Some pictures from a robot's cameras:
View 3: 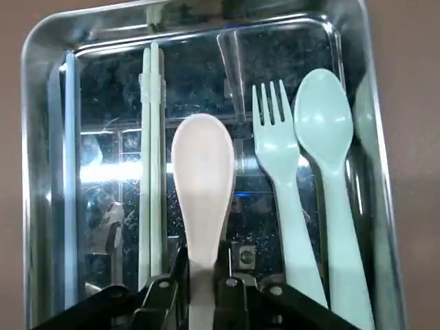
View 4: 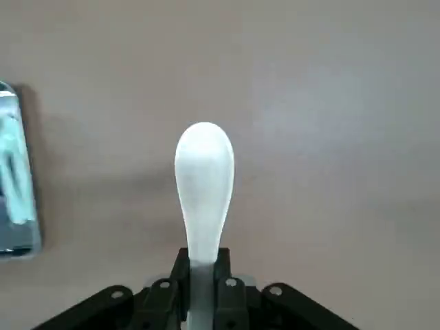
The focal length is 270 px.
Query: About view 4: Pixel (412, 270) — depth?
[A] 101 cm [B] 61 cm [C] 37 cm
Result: [C] 37 cm
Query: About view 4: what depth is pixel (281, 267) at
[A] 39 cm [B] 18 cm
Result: [A] 39 cm
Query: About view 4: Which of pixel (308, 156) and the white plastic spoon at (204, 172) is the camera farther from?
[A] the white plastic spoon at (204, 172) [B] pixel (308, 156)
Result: [B] pixel (308, 156)
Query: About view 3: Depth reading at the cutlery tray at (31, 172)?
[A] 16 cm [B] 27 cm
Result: [A] 16 cm
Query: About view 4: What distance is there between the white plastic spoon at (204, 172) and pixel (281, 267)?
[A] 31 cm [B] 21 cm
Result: [A] 31 cm
